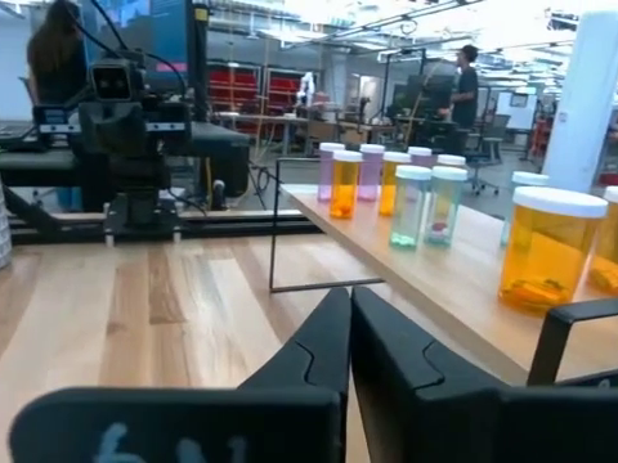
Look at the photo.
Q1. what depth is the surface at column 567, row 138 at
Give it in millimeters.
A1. 4851 mm

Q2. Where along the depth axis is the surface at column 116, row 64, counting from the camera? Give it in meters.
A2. 0.522 m

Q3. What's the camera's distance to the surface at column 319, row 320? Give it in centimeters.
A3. 8.2 cm

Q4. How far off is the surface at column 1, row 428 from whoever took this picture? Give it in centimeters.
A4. 30.8 cm

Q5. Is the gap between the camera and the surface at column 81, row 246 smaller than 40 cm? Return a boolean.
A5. false

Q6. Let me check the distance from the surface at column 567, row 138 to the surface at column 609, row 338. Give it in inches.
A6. 219.9 in

